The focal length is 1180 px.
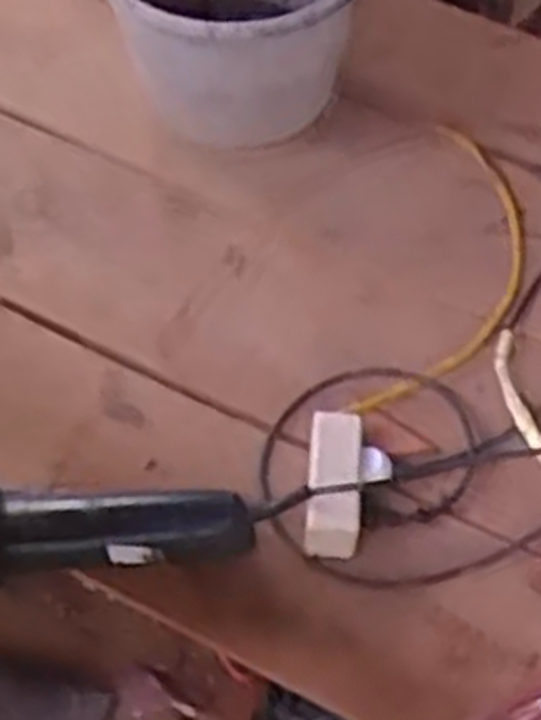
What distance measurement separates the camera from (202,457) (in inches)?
39.56

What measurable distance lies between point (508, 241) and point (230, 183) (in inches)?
10.84

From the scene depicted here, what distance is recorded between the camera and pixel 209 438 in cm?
102.1

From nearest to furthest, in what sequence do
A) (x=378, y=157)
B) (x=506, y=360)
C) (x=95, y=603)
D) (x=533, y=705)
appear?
(x=533, y=705) < (x=95, y=603) < (x=506, y=360) < (x=378, y=157)

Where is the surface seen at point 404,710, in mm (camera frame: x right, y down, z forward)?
(98, 253, 859)

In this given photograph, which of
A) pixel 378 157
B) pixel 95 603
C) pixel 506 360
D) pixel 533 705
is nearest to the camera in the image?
pixel 533 705

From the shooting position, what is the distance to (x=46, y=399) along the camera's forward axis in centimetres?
105.0

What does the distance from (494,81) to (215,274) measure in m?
0.384

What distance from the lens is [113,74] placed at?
1.243 meters

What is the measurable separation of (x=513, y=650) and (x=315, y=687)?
5.94 inches

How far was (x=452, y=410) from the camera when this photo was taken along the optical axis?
1.006 meters

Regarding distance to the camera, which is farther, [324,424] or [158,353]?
[158,353]

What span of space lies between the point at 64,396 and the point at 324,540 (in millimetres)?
286

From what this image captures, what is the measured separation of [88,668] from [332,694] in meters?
0.181

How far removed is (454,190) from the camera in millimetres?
1131

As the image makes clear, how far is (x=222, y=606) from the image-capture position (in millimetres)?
898

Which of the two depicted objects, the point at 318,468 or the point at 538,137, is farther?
the point at 538,137

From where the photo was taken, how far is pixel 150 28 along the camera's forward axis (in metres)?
1.043

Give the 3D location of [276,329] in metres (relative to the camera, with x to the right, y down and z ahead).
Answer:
(0.007, -0.028, 1.082)

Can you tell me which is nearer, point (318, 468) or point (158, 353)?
point (318, 468)

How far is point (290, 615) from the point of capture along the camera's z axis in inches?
35.21

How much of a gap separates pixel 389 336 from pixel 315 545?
0.804 ft

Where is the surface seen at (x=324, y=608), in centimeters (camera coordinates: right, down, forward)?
(4.1, 18.7, 89.7)
